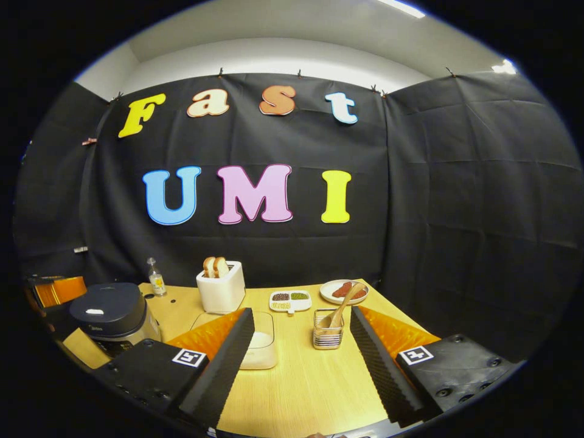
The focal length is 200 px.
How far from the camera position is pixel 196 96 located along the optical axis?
0.797m

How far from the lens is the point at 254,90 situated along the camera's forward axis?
87.6 cm

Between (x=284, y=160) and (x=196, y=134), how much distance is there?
49.8 cm

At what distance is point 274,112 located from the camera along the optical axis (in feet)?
3.029

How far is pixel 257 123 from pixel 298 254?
31.87 inches

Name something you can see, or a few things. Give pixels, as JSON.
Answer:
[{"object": "light wooden table", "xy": [306, 383]}]

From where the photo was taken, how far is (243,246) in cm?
91.1

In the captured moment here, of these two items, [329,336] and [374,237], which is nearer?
[329,336]

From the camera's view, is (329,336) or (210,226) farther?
(210,226)

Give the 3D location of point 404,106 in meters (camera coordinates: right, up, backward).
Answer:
(0.812, 0.955, -1.020)

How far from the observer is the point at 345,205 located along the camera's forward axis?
40.87 inches

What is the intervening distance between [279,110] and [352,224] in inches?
33.14

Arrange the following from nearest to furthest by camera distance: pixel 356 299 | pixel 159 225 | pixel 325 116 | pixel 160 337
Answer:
pixel 160 337, pixel 356 299, pixel 159 225, pixel 325 116

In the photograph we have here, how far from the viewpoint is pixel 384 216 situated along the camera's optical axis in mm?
1107

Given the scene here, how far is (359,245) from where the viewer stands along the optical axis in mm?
1067

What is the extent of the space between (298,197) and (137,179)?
34.45 inches

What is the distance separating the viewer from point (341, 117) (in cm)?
103.6

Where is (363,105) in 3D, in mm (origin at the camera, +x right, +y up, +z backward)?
(485, 908, -1080)
